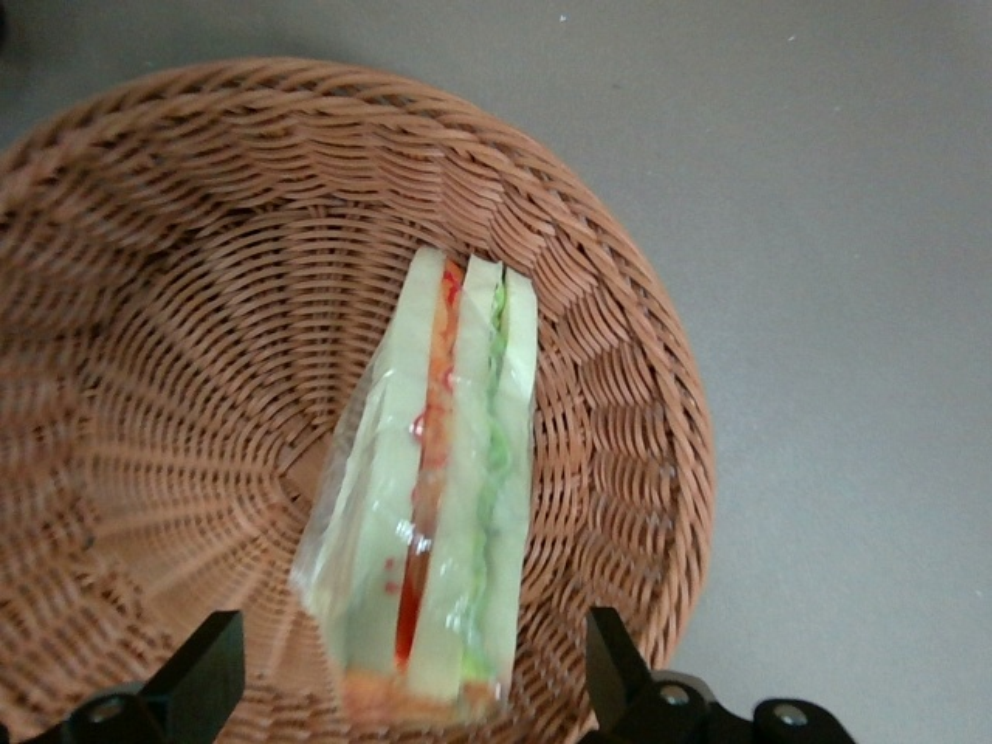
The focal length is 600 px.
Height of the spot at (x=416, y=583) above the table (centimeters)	12
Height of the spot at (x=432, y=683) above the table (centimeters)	13
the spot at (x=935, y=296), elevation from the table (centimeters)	0
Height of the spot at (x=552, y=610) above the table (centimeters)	2
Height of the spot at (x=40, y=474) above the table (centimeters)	2
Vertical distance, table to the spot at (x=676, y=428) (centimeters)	6
